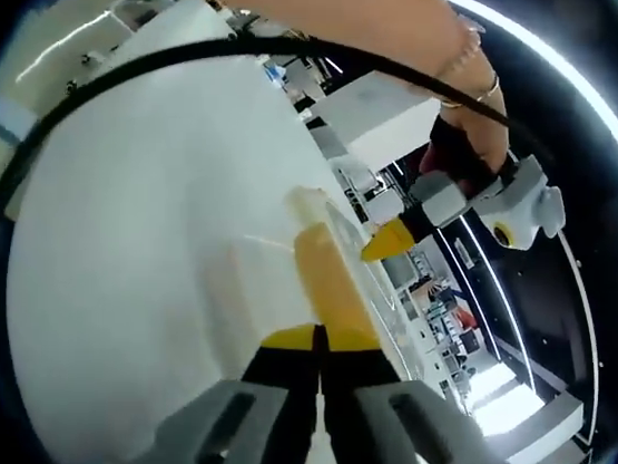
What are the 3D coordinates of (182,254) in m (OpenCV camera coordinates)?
(-0.087, 0.016, 0.143)

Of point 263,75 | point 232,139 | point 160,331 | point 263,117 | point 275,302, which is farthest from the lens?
point 263,75

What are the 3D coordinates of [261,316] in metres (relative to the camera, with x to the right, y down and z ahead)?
(-0.040, 0.070, 0.184)

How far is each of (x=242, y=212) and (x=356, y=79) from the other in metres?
3.872

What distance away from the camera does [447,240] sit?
182.88 inches

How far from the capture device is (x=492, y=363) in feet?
11.707

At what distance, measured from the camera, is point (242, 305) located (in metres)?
0.171

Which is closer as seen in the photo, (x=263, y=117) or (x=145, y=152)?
(x=145, y=152)

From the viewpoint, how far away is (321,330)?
98 millimetres

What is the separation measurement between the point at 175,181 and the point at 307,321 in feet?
0.626

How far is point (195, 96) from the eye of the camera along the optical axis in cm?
26.5

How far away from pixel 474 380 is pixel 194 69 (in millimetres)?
6492

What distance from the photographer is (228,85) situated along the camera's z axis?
43.0cm

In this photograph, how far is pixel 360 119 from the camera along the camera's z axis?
9.602ft

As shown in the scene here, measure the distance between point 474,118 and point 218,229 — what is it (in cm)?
22.3

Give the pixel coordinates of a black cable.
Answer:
(208,50)

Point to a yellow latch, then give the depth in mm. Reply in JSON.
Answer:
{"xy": [332, 274], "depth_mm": 148}

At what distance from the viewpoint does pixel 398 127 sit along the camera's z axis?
292.6cm

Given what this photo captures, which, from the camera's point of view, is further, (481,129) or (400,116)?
(400,116)
